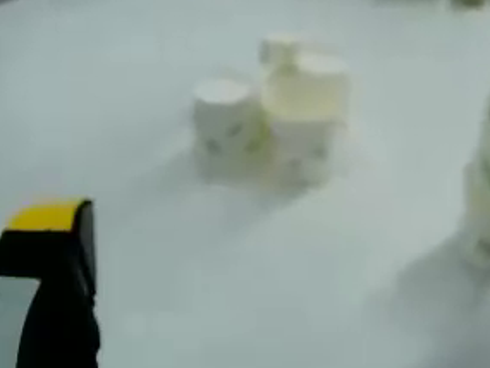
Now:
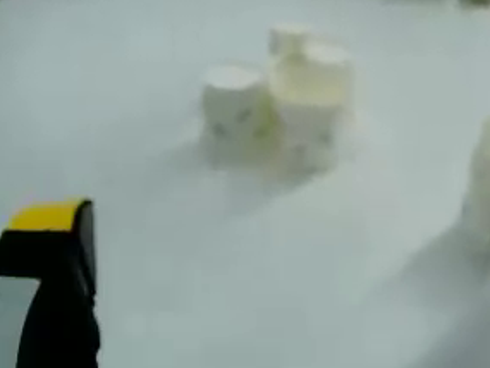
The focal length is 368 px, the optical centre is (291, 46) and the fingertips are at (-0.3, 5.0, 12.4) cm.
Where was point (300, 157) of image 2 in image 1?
[294, 171]
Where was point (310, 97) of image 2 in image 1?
[303, 112]
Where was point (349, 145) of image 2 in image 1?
[344, 158]
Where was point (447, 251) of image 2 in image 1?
[444, 263]
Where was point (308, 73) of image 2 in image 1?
[300, 85]
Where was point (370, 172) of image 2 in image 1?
[365, 184]
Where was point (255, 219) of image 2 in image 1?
[251, 233]
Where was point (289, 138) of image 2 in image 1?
[283, 152]
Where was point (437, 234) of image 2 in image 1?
[434, 245]
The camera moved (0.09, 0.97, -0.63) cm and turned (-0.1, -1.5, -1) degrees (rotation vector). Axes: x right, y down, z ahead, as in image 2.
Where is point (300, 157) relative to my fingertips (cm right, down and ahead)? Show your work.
In image 1: (294, 171)
Lens distortion: too large to triangulate
Estimated depth ~ 32.0 cm
Right of the camera ~ 0.8 cm
Down from the camera ~ 10.0 cm
From the fingertips = (right, down, depth) - fingertips = (0.8, 10.0, 32.0) - (-0.3, 5.0, 12.4) = (1.1, 5.0, 19.6) cm
Would closing now pinch that exact spot? no
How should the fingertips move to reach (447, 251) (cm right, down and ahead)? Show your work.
In image 1: (444, 263)
Lens distortion: too large to triangulate
Estimated depth ~ 23.9 cm
Right of the camera ~ 12.4 cm
Down from the camera ~ 16.3 cm
From the fingertips = (right, down, depth) - fingertips = (12.4, 16.3, 23.9) - (-0.3, 5.0, 12.4) = (12.7, 11.3, 11.5) cm
Would closing now pinch that exact spot? no
